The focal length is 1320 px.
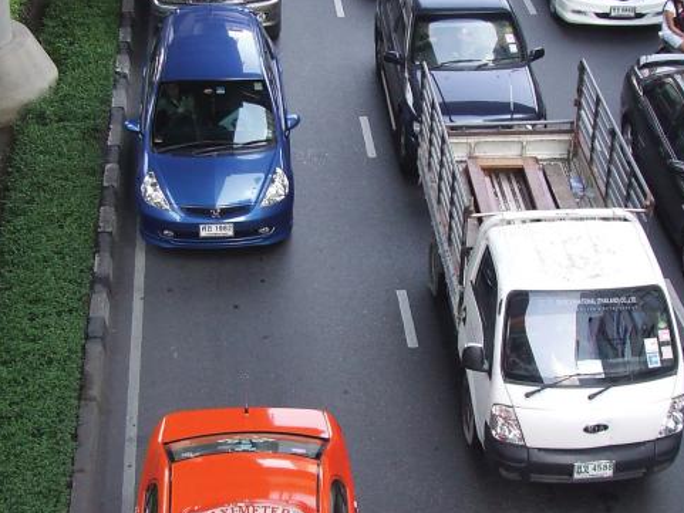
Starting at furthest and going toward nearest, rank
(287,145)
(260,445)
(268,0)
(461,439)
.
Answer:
(268,0), (287,145), (461,439), (260,445)

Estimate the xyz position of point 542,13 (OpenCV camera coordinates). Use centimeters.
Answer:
(302, -366, 1980)

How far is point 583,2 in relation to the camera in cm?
1880

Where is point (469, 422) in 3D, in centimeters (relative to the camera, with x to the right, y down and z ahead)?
(113, 147, 1164)

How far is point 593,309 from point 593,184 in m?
2.55

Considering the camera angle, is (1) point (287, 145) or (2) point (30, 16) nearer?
(1) point (287, 145)

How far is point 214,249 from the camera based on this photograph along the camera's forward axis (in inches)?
568

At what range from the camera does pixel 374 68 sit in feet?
60.2

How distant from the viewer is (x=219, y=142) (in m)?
14.6

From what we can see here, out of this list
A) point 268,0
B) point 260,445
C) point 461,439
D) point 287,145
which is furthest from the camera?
point 268,0

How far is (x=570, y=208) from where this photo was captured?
41.7 feet

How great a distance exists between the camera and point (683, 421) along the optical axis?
11.1 meters

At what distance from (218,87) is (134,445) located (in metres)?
4.70

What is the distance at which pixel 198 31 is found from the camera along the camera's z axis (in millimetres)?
15847

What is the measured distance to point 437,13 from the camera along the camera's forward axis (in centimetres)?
1615

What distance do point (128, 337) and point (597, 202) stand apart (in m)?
4.85

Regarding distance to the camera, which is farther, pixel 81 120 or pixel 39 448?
pixel 81 120

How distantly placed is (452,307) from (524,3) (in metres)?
8.84

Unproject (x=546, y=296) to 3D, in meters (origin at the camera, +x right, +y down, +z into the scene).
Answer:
(1.71, 0.33, 10.96)

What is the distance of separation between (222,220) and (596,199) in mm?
3905

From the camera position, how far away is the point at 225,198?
1405 cm

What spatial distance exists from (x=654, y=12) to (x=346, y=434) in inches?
379

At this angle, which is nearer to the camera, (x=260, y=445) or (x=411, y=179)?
(x=260, y=445)
